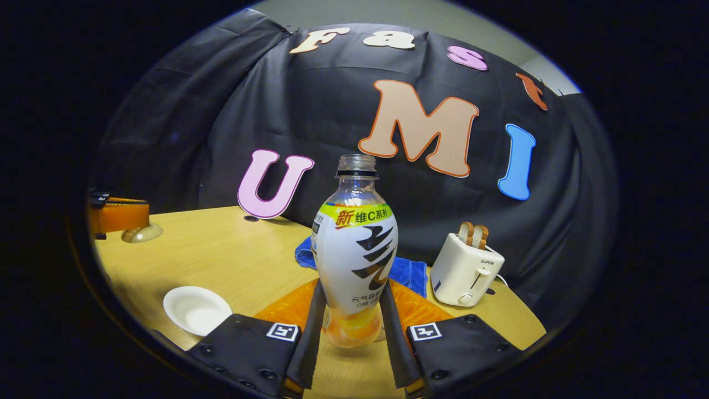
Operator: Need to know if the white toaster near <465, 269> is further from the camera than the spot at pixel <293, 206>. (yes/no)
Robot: no
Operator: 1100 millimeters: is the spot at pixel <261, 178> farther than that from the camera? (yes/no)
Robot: no
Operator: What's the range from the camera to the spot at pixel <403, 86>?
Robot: 472 millimeters
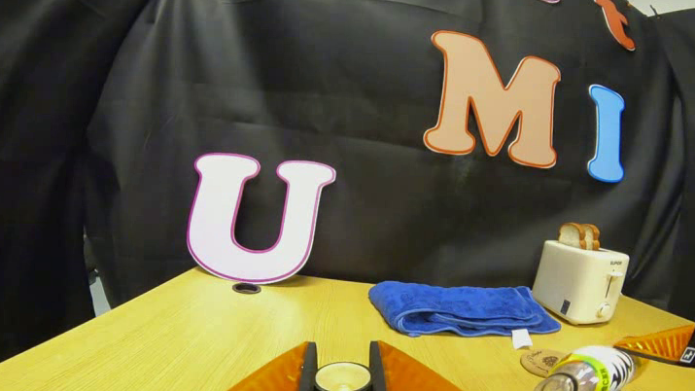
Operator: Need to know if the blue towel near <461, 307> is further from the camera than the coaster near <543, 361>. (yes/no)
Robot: yes
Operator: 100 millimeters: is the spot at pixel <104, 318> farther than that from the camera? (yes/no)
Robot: yes
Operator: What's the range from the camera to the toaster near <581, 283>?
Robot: 420 millimeters
